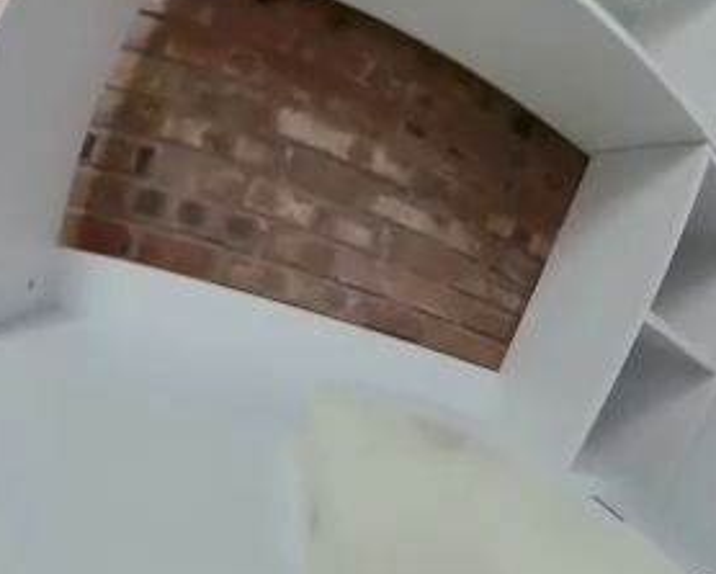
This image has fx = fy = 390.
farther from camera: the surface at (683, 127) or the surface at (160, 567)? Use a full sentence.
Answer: For the surface at (683, 127) versus the surface at (160, 567), the deeper object is the surface at (683, 127).
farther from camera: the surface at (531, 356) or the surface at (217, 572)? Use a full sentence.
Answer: For the surface at (531, 356) versus the surface at (217, 572), the deeper object is the surface at (531, 356).
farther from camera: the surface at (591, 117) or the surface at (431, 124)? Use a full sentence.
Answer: For the surface at (591, 117) versus the surface at (431, 124), the deeper object is the surface at (431, 124).
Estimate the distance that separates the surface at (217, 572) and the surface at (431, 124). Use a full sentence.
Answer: The segment joining the surface at (217, 572) and the surface at (431, 124) has a length of 674 millimetres.
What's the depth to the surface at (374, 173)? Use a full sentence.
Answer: Along the camera's viewing axis, the surface at (374, 173) is 654 millimetres out.
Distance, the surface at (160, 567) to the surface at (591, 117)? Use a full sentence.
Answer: The real-world distance between the surface at (160, 567) and the surface at (591, 117) is approximately 712 millimetres.
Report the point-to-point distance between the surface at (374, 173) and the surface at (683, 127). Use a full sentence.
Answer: distance from the surface at (374, 173) to the surface at (683, 127) is roughly 450 millimetres
